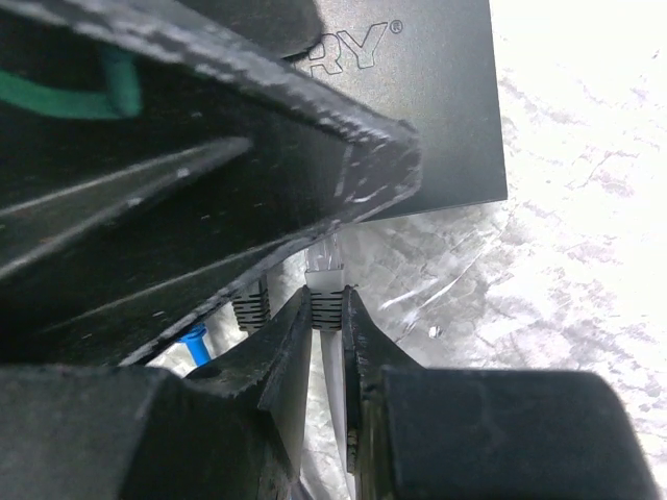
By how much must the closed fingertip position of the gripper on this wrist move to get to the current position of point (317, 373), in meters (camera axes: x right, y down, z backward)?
(-0.004, 0.032, -0.015)

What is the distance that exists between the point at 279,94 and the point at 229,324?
5.01 inches

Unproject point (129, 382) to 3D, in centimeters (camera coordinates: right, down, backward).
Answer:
(-1.7, 1.1, -3.4)

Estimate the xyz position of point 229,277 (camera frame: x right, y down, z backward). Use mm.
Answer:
(-18, 5, -68)

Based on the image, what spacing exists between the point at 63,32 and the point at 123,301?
3.9 cm

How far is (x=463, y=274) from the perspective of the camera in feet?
0.502

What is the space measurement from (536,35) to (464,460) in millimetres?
148

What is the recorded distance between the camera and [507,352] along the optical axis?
15.8 cm

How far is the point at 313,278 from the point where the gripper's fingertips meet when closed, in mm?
11

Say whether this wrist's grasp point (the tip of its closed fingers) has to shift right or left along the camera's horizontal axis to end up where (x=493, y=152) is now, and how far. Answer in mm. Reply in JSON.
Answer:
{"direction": "right", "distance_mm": 50}

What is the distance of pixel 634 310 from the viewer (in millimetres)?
152

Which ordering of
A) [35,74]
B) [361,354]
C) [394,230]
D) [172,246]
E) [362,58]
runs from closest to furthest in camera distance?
[35,74], [172,246], [361,354], [362,58], [394,230]

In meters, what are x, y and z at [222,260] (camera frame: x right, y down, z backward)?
(-0.020, 0.002, -0.068)

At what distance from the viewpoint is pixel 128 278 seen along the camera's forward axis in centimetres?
6.1

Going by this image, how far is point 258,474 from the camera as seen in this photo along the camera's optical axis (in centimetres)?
6.9

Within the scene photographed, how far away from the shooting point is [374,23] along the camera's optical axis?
0.113 metres

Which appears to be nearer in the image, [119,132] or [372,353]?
[119,132]

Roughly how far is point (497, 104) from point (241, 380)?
10.2cm

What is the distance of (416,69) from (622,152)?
3.26 inches

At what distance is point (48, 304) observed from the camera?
0.058 metres

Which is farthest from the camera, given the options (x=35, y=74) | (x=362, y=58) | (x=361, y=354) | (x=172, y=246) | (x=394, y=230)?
(x=394, y=230)

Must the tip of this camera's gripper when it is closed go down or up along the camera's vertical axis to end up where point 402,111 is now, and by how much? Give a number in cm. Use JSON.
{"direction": "up", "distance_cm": 5.8}

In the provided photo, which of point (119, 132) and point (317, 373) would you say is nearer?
point (119, 132)

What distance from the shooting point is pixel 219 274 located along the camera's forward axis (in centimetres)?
6.8

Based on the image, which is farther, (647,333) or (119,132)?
(647,333)

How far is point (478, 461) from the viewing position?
0.030 metres

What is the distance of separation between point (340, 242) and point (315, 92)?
10.0 centimetres
